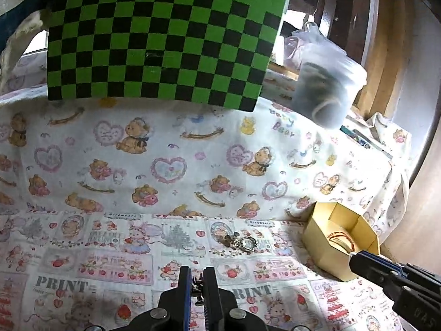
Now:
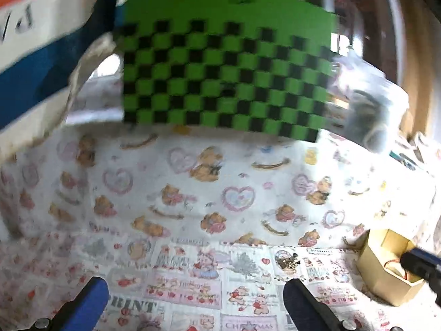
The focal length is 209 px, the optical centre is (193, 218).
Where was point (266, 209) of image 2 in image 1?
[199, 180]
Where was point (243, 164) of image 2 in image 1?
[172, 135]
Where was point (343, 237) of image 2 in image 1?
[286, 209]
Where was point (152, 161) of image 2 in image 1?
[79, 135]
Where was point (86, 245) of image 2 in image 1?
[24, 226]
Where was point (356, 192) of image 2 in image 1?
[300, 165]
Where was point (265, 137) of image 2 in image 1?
[196, 106]
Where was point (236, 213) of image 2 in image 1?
[167, 185]
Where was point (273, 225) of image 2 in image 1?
[208, 196]
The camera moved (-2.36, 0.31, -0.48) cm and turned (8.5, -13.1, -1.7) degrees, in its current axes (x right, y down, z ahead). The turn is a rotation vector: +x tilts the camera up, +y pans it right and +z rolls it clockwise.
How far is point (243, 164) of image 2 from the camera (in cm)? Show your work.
Same point in image 1: (172, 135)
Lens distortion: too large to triangulate
Depth ≈ 19.8 cm
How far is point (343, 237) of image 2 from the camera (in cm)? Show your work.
Same point in image 1: (286, 209)
Lens distortion: too large to triangulate
Depth ≈ 24.3 cm
